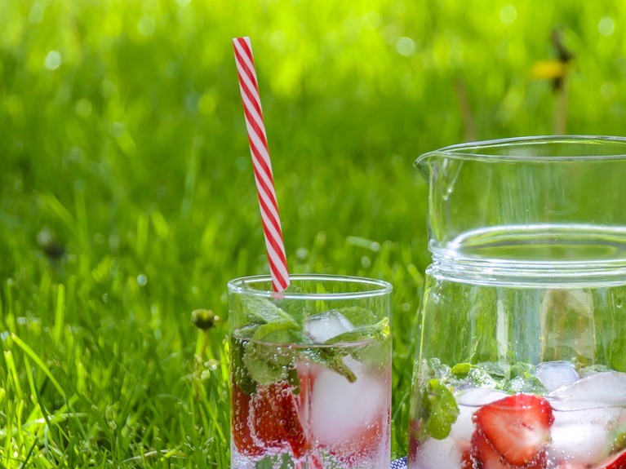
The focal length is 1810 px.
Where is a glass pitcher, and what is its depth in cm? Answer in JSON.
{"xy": [570, 360], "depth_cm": 81.2}
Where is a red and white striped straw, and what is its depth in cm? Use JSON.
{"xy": [261, 164], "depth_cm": 85.3}
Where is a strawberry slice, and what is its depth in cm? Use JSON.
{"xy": [512, 441], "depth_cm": 78.9}
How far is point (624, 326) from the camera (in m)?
0.82
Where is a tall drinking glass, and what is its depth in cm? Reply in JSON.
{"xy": [307, 438], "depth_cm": 81.2}
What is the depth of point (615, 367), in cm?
81.7
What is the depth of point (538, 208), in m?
0.81
